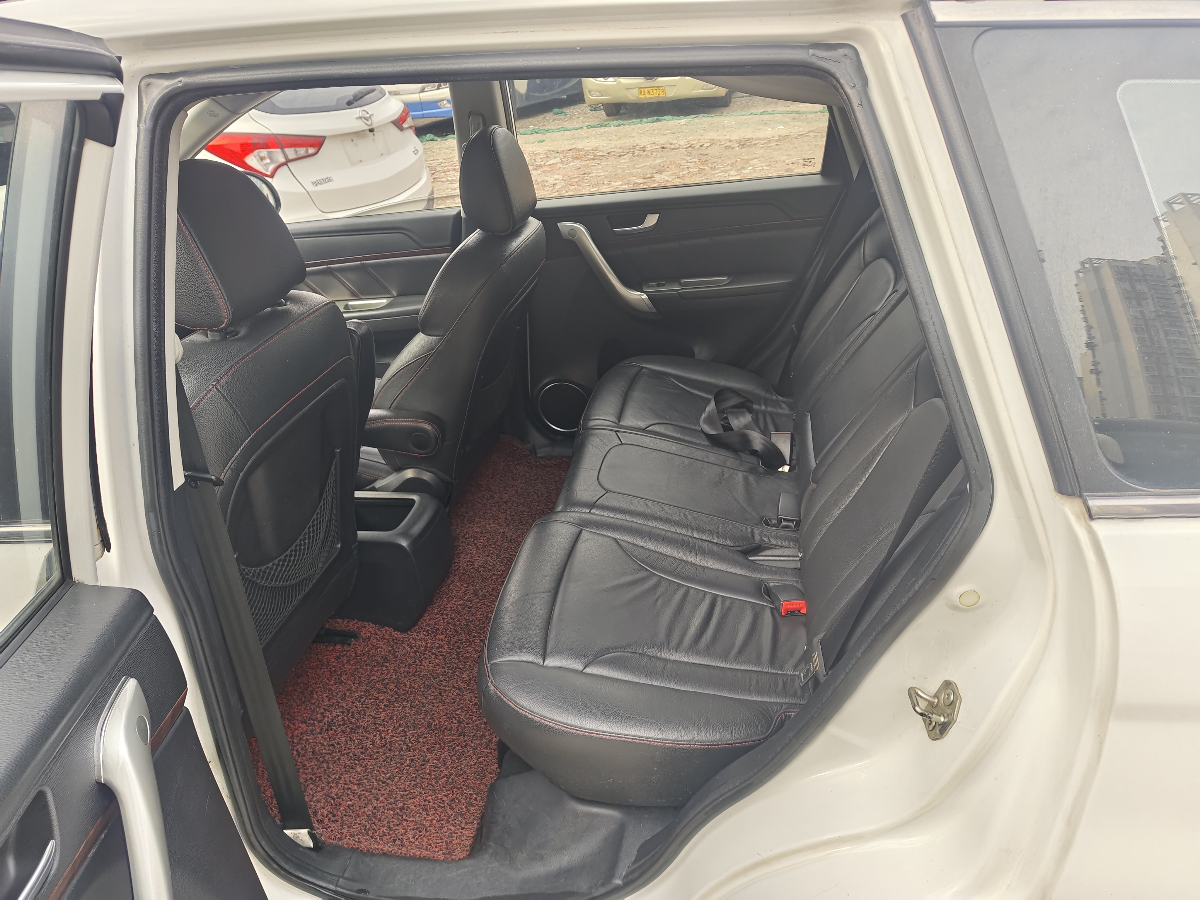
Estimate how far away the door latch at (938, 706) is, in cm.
75.3
